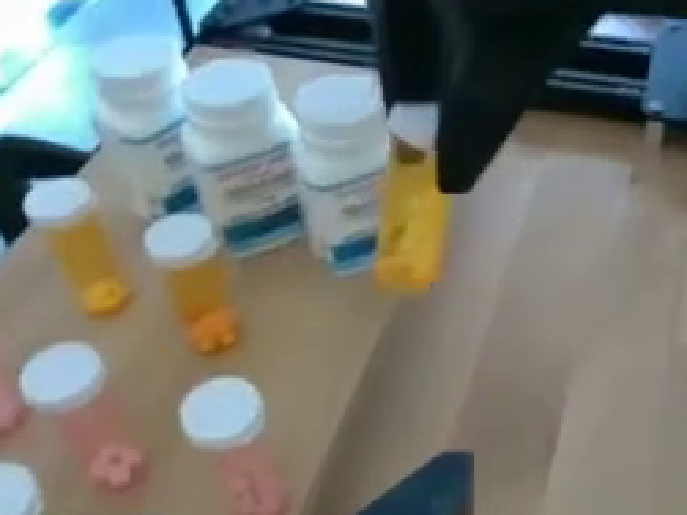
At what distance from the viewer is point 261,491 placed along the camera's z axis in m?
0.339

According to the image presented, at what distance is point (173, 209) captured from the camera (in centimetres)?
47.4

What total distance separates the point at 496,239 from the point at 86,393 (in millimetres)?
273

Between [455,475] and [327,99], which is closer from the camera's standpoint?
[455,475]

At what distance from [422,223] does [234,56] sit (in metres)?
0.381

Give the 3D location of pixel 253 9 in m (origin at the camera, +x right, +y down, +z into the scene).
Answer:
(-0.064, -0.186, 0.718)

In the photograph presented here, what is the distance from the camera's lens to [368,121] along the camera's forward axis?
40.0 cm

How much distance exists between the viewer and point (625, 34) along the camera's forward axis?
664 millimetres

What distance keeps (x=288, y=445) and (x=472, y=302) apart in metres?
0.159

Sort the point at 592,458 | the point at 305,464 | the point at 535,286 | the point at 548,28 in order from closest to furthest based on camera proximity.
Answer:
the point at 548,28 < the point at 305,464 < the point at 592,458 < the point at 535,286

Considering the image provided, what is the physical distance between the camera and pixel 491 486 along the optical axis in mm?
398

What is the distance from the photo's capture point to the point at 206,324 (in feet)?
1.333

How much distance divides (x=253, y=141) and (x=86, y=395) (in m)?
0.146

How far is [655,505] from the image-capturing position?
0.377 metres

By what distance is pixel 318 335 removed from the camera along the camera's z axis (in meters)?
0.416

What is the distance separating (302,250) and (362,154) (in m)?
0.074

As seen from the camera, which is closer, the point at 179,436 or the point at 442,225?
the point at 442,225

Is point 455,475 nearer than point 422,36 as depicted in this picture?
Yes

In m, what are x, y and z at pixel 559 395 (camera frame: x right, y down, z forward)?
(0.108, 0.069, 0.433)

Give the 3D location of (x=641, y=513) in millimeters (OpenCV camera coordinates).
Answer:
(133, 115, 376)

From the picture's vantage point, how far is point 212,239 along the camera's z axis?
0.384 m

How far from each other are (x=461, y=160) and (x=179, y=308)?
0.519 ft

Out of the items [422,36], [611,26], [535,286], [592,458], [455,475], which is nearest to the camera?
[455,475]
